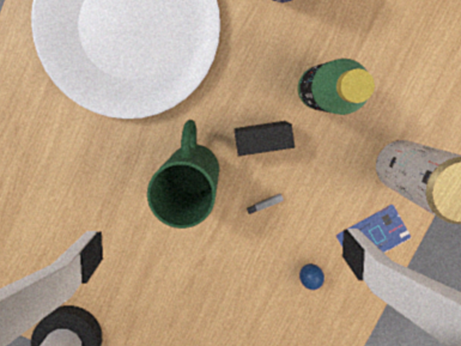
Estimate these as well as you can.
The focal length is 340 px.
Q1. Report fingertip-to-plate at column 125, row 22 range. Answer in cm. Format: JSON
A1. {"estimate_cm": 35.3}

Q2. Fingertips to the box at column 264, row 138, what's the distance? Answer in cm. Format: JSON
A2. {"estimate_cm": 25.0}

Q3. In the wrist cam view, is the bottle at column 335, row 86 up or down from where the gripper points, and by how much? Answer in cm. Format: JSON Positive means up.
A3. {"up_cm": 6.4}

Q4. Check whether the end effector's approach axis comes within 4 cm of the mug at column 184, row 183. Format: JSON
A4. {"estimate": false}

